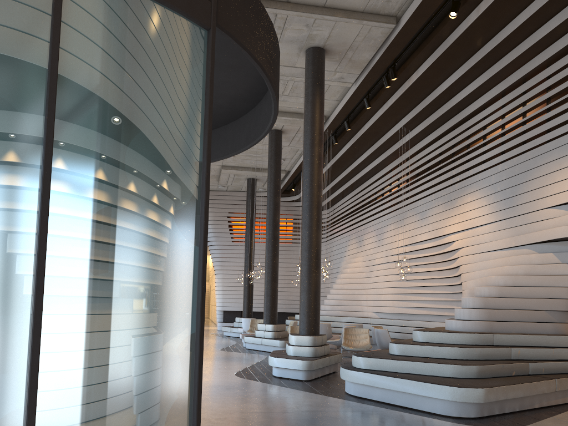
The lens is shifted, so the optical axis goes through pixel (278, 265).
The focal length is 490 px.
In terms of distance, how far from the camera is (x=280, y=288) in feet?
70.2

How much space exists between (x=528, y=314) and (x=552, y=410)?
163cm

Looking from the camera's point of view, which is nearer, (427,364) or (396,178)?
(427,364)

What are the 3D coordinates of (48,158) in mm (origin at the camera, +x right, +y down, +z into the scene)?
(-741, -345, 1578)

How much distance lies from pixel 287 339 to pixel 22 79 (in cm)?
1117

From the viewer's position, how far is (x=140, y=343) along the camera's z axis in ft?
5.80

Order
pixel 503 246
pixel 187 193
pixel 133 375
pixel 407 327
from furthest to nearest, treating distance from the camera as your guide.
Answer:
1. pixel 407 327
2. pixel 503 246
3. pixel 187 193
4. pixel 133 375

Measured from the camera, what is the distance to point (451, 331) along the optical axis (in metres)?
7.23

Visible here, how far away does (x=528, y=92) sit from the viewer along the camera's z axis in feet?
27.5

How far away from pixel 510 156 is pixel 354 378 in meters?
5.08

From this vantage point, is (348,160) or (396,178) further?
(348,160)

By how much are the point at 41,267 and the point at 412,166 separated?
1234 centimetres

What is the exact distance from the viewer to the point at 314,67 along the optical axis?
9.01m

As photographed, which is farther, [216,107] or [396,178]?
[396,178]

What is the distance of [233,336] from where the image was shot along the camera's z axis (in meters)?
18.0

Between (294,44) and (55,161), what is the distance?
832 cm

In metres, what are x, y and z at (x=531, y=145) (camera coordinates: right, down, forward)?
(4.23, -2.01, 8.18)

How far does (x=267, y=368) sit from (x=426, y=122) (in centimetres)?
663

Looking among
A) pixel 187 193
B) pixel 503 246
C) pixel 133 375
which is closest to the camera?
pixel 133 375

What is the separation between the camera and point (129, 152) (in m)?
1.77

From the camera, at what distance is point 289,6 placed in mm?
7952

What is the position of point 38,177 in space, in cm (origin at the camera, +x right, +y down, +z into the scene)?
(-78, -29, 158)

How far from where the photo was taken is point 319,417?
5417 mm
